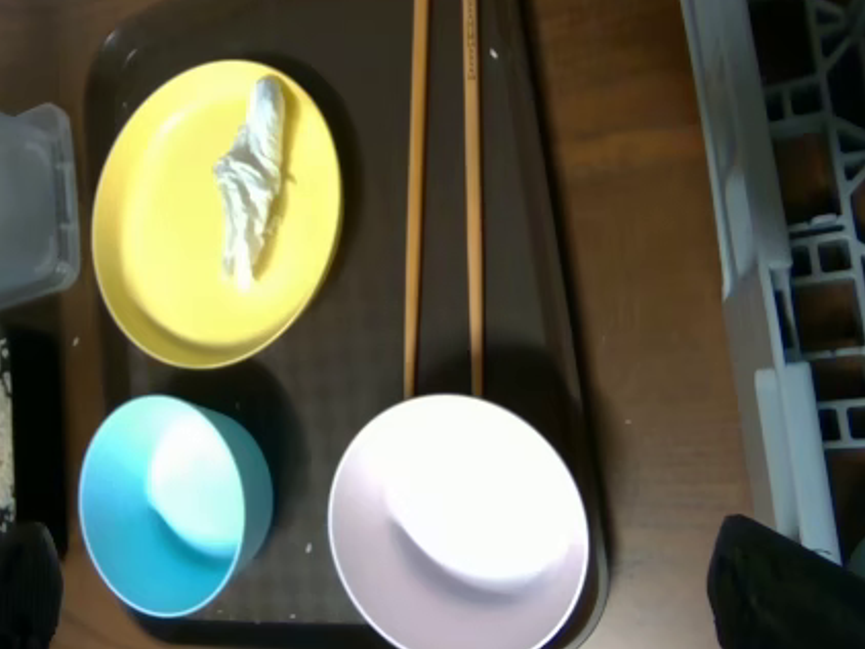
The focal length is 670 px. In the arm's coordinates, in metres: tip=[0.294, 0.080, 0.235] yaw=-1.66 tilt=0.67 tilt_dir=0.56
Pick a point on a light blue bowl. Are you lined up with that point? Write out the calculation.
Light blue bowl: at (165, 572)
Where the gripper would land if lowered straight down: (596, 454)
Gap right in the image: about -0.244 m
Gap up in the image: about -0.078 m
Image right, in the arm's axes = (cos(yaw), sin(yaw)) = (cos(-1.66), sin(-1.66)) = (-0.089, -0.996)
Image up, in the arm's axes = (-sin(yaw), cos(yaw)) = (0.996, -0.089)
Move = gap right * image right + gap up * image up = -0.244 * (-0.089, -0.996) + (-0.078) * (0.996, -0.089) = (-0.056, 0.250) m
New position = tip + move = (0.294, 0.080) + (-0.056, 0.250) = (0.238, 0.330) m
Distance to move = sqrt((-0.056)^2 + 0.250^2) = 0.256 m
Lined up (within 0.02 m)? 0.256 >= 0.02, so no
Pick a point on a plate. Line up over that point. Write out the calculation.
Plate: at (201, 324)
Where the gripper would land if lowered straight down: (596, 454)
Gap right in the image: about -0.231 m
Gap up in the image: about 0.071 m
Image right, in the arm's axes = (cos(yaw), sin(yaw)) = (cos(-1.66), sin(-1.66)) = (-0.089, -0.996)
Image up, in the arm's axes = (-sin(yaw), cos(yaw)) = (0.996, -0.089)
Move = gap right * image right + gap up * image up = -0.231 * (-0.089, -0.996) + 0.071 * (0.996, -0.089) = (0.091, 0.224) m
New position = tip + move = (0.294, 0.080) + (0.091, 0.224) = (0.385, 0.304) m
Distance to move = sqrt(0.091^2 + 0.224^2) = 0.242 m
Lined up before the move (within 0.02 m)? 0.242 >= 0.02, so no
